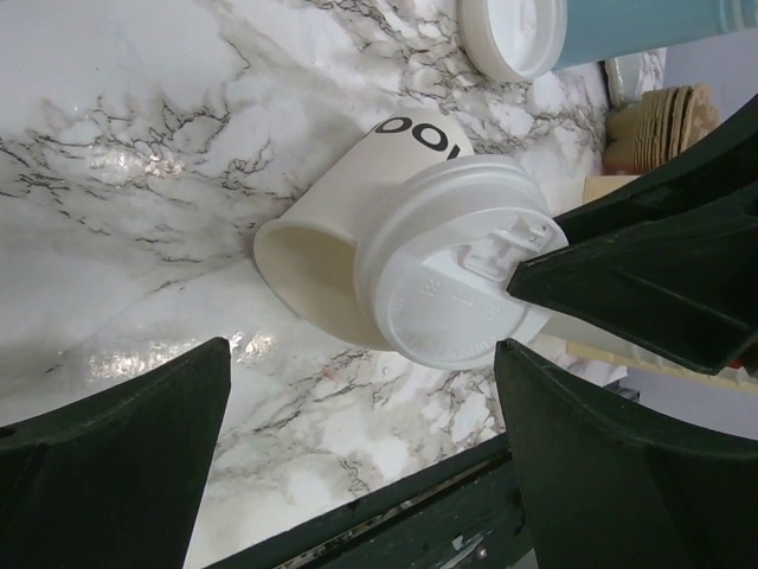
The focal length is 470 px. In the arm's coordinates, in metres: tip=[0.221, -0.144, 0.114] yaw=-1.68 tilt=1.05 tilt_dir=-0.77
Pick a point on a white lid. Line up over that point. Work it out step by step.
White lid: pixel (443, 243)
Where the gripper would land: (208, 311)
Gap right in the image ≈ 0.029 m
Gap up in the image ≈ 0.033 m
Image right, in the arm's axes = (cos(yaw), sin(yaw)) = (cos(-1.68), sin(-1.68)) = (-0.109, -0.994)
Image up, in the arm's axes = (-sin(yaw), cos(yaw)) = (0.994, -0.109)
Move = gap right × image right + gap up × image up = 0.029 × (-0.109, -0.994) + 0.033 × (0.994, -0.109) = (0.030, -0.032) m
New position = tip + move = (0.221, -0.144) + (0.030, -0.032) = (0.251, -0.176) m
Length of the move = √(0.030² + (-0.032)²) = 0.044 m
Already lined up (within 0.02 m)? 0.044 ≥ 0.02, so no
